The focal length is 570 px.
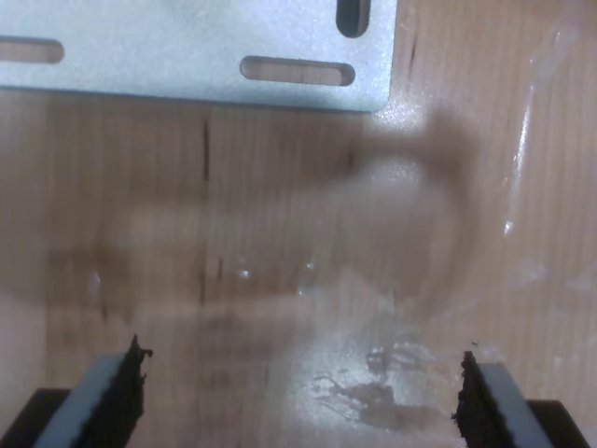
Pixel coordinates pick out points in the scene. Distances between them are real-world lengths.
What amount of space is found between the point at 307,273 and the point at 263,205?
0.024 meters

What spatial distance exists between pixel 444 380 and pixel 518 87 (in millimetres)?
92

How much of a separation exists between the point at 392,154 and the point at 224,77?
52 millimetres

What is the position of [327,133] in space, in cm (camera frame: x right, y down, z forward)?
(0.6, -2.5, 16.2)

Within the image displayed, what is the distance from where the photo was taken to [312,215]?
0.164 m

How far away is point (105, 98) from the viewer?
15.2 cm

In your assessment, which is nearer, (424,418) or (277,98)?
(277,98)

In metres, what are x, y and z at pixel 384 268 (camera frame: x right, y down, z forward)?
(0.024, 0.014, 0.171)

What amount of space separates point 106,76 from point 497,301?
13.1 cm

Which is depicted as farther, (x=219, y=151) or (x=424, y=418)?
(x=424, y=418)

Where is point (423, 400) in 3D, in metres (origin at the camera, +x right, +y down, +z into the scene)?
(0.037, 0.056, 0.180)

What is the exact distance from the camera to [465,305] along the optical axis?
6.95 inches

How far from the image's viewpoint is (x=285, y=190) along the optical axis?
6.38 inches

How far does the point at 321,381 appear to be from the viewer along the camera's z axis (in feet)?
0.572

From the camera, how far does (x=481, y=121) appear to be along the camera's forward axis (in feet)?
0.554

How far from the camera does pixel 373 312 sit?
0.173m

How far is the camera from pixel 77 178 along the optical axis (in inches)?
6.07

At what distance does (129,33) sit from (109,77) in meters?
0.013

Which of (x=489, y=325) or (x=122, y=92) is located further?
(x=489, y=325)

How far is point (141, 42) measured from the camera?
15.0cm

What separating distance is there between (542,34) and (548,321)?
8.8 cm
